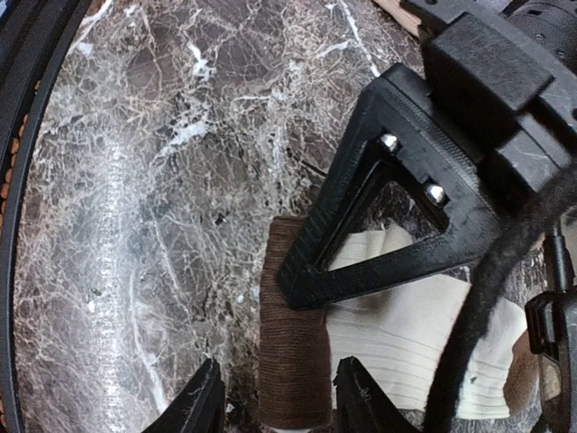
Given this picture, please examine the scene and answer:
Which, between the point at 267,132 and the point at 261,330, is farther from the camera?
the point at 267,132

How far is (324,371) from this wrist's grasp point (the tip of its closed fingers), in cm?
2.0

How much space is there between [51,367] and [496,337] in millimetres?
234

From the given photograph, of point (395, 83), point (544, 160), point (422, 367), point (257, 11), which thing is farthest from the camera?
point (257, 11)

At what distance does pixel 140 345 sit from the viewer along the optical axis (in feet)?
0.357

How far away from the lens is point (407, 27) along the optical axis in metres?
0.206

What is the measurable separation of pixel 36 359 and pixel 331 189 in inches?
5.51

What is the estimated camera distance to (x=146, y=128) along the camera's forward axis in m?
0.135

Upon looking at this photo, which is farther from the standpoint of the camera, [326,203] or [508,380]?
[508,380]

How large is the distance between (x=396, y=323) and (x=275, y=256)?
6.8 centimetres

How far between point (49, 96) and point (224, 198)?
0.382 ft

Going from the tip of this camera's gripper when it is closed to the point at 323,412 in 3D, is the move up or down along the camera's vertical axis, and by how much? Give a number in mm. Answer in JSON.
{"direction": "down", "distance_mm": 20}

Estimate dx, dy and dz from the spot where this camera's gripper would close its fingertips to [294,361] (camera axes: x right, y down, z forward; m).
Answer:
(0.005, 0.001, 0.011)

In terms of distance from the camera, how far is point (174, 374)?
10.9 cm

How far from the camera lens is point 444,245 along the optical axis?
0.075m

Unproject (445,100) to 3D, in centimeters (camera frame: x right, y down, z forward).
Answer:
(4.5, -3.2, 7.2)

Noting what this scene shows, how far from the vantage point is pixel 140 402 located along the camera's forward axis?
0.102m

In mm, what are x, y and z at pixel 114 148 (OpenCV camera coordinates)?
(-78, -32, 128)

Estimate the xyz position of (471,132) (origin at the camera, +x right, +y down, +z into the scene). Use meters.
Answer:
(0.052, -0.023, 0.071)

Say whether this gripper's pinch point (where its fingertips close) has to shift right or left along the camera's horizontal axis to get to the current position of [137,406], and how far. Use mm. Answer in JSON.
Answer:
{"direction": "left", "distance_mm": 59}

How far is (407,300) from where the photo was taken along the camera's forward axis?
13.9 cm

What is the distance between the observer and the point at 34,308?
0.329 feet

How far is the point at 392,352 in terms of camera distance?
0.428 feet

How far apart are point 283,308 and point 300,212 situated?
4.7cm

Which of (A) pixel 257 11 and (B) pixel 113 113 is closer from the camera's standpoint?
(B) pixel 113 113

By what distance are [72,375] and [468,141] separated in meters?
0.165

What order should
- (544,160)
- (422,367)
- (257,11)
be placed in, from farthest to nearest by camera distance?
1. (257,11)
2. (422,367)
3. (544,160)
